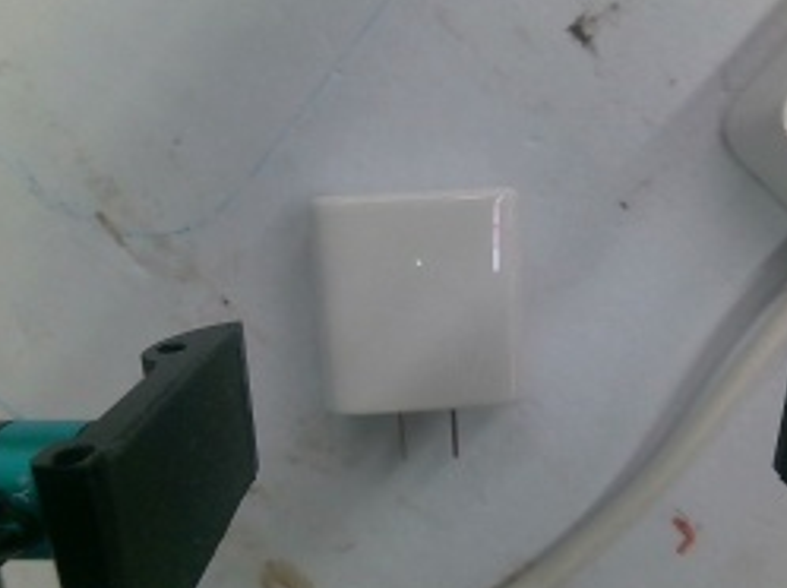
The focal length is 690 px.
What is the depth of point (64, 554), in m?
0.070
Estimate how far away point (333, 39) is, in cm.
16.3
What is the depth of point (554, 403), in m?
0.182
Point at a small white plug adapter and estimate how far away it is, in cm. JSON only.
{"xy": [418, 301], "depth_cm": 14.9}
